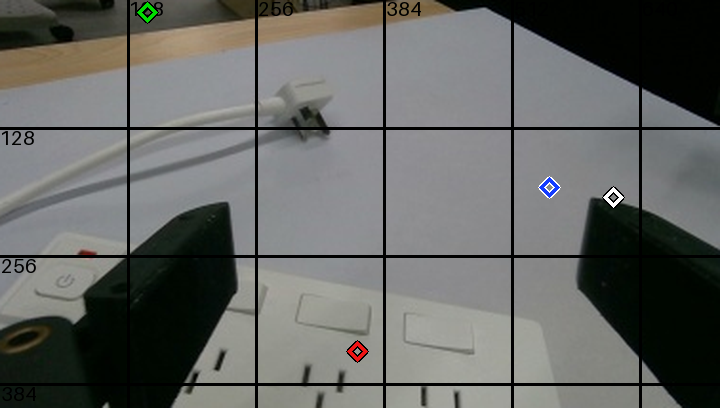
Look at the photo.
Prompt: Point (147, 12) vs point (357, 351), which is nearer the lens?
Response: point (357, 351)

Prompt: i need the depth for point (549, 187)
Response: 29.9 cm

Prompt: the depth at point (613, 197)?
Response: 30.4 cm

